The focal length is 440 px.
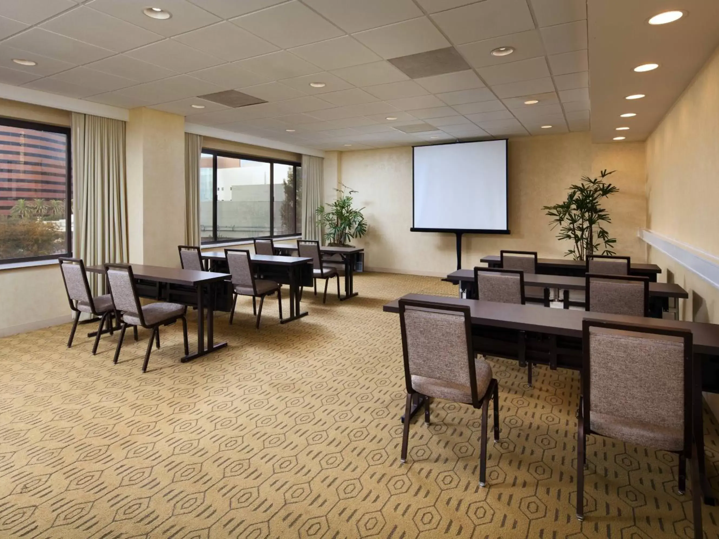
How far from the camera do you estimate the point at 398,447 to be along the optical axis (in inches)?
106

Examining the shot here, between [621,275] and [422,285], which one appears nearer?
[621,275]

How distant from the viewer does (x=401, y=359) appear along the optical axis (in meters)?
4.30

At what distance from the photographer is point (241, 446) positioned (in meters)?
2.69

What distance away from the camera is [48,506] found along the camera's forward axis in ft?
6.98

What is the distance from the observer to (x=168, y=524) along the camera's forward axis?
2007 mm

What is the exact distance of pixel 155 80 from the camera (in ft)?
15.4

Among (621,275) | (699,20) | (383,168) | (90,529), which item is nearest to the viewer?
(90,529)

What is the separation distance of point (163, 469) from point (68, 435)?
0.86m

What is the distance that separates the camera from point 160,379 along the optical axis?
148 inches

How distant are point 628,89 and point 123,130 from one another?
6.05 metres

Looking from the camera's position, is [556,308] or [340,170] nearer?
[556,308]

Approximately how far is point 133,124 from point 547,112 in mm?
5800

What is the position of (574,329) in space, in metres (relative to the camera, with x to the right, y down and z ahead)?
(1.16, 0.33, 2.39)

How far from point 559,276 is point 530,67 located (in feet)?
7.20

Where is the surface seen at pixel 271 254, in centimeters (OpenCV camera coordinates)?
(-143, -24, 707)

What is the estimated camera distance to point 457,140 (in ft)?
28.5

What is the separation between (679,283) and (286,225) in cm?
754

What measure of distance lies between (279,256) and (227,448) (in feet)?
13.0

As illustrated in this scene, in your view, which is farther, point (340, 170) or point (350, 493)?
point (340, 170)

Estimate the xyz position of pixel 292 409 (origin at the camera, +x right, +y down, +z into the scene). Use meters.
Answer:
(-0.49, 1.03, 3.21)

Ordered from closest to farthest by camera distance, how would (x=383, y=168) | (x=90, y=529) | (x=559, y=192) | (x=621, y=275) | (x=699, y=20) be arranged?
(x=90, y=529)
(x=699, y=20)
(x=621, y=275)
(x=559, y=192)
(x=383, y=168)

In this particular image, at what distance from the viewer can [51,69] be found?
14.2 ft
